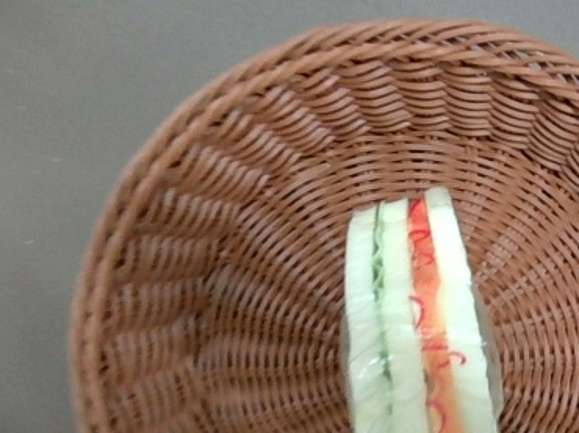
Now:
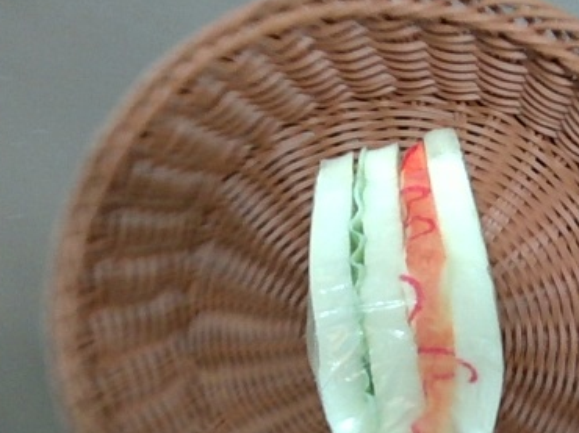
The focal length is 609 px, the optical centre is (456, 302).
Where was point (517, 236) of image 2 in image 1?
[525, 263]
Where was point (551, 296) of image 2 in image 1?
[557, 319]
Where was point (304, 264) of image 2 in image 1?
[320, 290]
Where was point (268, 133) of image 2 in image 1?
[287, 164]
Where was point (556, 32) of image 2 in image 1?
[566, 75]
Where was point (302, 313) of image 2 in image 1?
[316, 337]
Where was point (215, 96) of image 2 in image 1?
[242, 128]
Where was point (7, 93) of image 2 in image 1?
[25, 122]
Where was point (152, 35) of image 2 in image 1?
[173, 69]
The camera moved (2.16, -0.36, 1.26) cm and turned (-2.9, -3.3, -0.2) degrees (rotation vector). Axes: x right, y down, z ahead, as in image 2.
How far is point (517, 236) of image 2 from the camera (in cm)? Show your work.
Match in image 1: (525, 263)
Lens distortion: small
With the camera's turn undone = (525, 263) rotated by (2.9, 3.3, 0.2) degrees = (561, 232)
Disparity in x = 561 − 517 = 44 px
Pixels from centre = 561 − 456 = 105 px
Depth = (focal length × move right − pixels from centre × move ahead) / disparity = (609 × 2.16 − 105 × 1.26) / 44 = (1315.44 − 132.3) / 44 = 1183.14 / 44 = 26.9 cm
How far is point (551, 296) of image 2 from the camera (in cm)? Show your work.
Match in image 1: (557, 319)
Lens distortion: small
With the camera's turn undone = (557, 319) rotated by (2.9, 3.3, 0.2) degrees = (593, 289)
Disparity in x = 593 − 551 = 42 px
Pixels from centre = 593 − 456 = 137 px
Depth = (focal length × move right − pixels from centre × move ahead) / disparity = (609 × 2.16 − 137 × 1.26) / 42 = (1315.44 − 172.62) / 42 = 1142.82 / 42 = 27.2 cm
